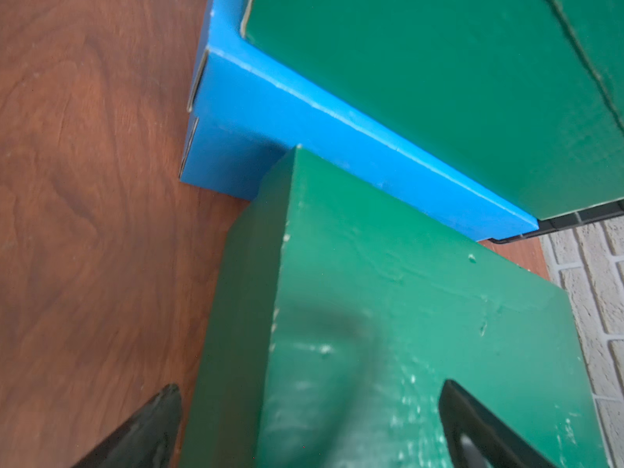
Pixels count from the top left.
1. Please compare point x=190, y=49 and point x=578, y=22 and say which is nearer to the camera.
I'd say point x=578, y=22.
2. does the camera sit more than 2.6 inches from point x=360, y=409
Yes
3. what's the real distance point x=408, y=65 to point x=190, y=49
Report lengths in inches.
My estimate is 8.2 inches.
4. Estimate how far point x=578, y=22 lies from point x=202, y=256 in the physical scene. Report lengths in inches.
My estimate is 8.8 inches.
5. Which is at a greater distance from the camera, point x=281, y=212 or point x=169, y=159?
I'd go with point x=169, y=159.
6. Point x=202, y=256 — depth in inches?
The depth is 7.9 inches.
